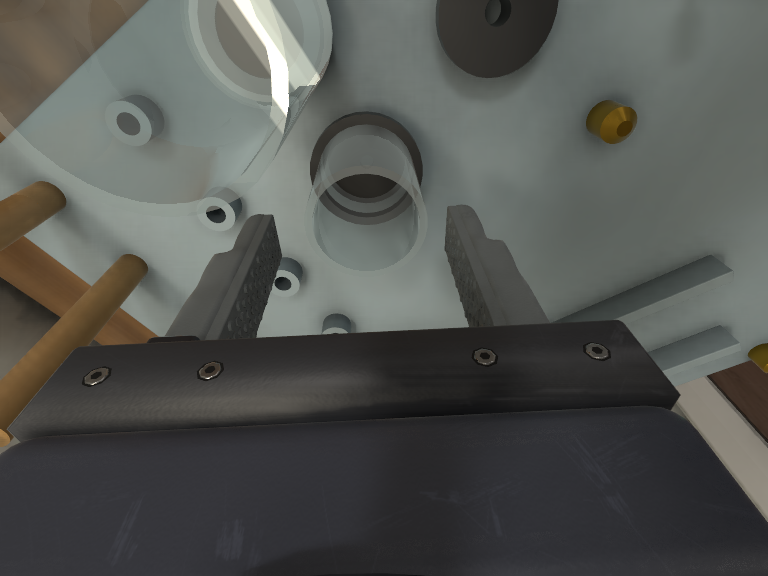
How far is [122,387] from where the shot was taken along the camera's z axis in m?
0.07

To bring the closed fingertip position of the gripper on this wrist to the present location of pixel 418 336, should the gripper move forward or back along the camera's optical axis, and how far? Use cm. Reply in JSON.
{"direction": "back", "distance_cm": 8.5}

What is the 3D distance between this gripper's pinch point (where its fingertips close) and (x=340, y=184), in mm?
85

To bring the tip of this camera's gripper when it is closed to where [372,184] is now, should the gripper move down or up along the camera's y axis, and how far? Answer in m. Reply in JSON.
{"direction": "up", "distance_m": 0.039}

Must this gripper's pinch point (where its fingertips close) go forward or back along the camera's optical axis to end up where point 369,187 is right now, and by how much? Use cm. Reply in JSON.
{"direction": "forward", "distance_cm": 7.6}

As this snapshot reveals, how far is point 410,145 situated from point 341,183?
5.2 centimetres

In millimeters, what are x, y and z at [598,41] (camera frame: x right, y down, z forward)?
(109, -126, 200)

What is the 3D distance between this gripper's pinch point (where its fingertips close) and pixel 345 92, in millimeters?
95

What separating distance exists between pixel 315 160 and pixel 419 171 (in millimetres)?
56

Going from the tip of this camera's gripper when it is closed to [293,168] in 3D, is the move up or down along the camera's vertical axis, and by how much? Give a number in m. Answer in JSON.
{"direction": "up", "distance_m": 0.048}

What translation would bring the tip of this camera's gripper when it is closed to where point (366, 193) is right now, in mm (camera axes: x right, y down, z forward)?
(-2, -34, 78)

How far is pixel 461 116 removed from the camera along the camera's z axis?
21.9 cm

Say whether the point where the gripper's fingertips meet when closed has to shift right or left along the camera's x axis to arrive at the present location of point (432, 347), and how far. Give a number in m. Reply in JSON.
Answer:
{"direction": "right", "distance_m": 0.018}

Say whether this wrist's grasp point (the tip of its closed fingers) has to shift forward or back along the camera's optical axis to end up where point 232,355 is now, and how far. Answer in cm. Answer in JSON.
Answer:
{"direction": "back", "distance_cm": 8.7}

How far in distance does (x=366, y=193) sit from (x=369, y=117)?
0.05 m

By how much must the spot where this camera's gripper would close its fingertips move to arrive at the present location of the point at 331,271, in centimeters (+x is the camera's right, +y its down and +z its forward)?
(-2.8, 1.2, 11.6)

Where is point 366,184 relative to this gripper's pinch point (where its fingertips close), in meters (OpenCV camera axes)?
(-0.002, -0.039, 0.075)

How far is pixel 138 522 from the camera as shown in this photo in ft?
0.17

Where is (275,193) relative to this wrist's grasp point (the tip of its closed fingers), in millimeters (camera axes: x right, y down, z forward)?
(-58, -35, 80)

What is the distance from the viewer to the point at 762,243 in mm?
276
